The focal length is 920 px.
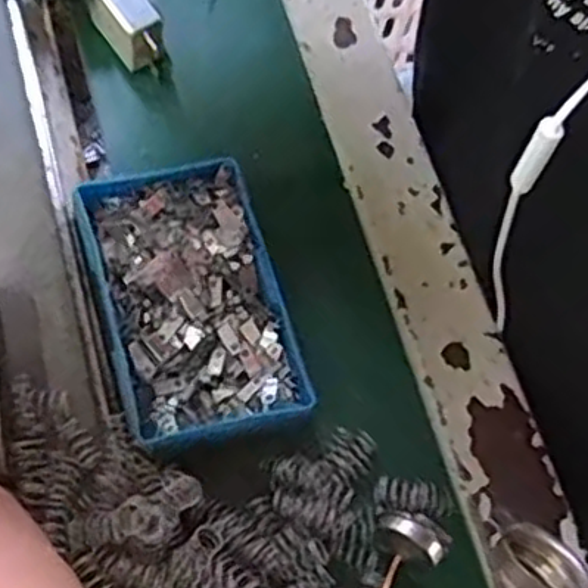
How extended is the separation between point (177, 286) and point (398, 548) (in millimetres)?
133

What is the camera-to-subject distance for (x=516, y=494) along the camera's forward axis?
36.8 cm

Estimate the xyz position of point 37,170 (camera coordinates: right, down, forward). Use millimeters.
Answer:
(-104, -51, 368)

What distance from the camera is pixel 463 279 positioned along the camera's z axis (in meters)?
0.40

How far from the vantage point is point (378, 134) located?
0.43 m

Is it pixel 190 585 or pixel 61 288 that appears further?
pixel 61 288

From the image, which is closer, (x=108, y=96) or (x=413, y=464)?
(x=413, y=464)

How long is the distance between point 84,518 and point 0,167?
0.15 metres

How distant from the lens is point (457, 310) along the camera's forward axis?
1.299ft

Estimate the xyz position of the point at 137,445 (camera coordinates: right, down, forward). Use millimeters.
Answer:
(-56, 55, 326)

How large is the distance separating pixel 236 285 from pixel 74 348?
7.3cm

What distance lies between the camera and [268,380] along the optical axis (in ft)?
1.18

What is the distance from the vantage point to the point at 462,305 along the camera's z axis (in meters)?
0.40

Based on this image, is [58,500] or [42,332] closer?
[58,500]

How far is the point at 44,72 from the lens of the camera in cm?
41.5

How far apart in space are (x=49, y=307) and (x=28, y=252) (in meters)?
0.03

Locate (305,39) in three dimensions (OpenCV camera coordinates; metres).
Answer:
(0.005, -0.120, 0.444)

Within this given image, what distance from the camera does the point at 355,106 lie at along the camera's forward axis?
43.1 centimetres

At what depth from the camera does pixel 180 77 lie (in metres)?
0.43

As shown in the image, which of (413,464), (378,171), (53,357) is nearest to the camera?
(53,357)

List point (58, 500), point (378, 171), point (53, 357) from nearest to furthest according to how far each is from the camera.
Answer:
point (58, 500)
point (53, 357)
point (378, 171)

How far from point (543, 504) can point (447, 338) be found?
0.246ft

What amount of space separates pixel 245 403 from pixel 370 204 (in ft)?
0.37
